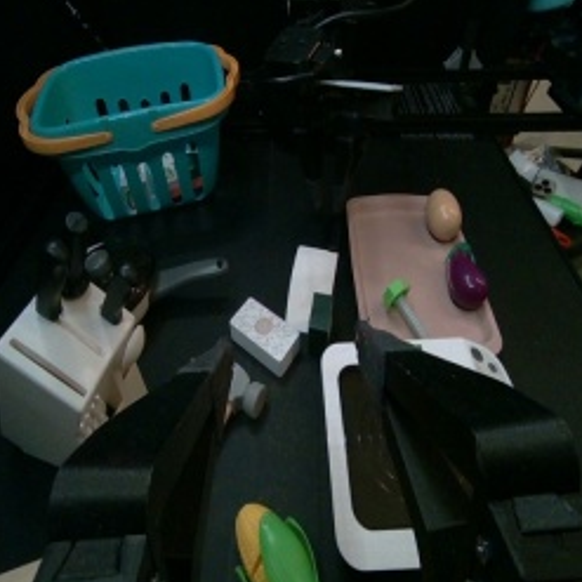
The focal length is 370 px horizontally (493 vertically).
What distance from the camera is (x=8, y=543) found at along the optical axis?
0.964 ft

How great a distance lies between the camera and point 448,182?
21.56 inches

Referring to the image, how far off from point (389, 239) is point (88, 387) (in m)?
0.366

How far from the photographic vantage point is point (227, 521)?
0.301 metres

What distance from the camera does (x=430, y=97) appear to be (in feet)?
2.274

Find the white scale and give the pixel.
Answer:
[375, 448]

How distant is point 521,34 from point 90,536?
1.068 m

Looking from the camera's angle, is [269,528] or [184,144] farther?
[184,144]

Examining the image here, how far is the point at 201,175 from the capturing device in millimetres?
504

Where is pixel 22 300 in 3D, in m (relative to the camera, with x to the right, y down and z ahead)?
(-0.322, 0.009, 0.437)

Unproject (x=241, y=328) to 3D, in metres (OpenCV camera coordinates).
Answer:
(-0.051, 0.029, 0.382)

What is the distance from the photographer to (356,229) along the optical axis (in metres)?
0.490

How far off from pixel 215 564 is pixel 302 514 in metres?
0.074

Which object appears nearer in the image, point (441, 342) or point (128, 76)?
point (441, 342)

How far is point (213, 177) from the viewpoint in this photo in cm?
51.9

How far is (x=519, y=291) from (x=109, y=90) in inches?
23.99

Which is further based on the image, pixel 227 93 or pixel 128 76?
pixel 128 76

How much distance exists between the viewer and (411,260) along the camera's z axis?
45.8 centimetres
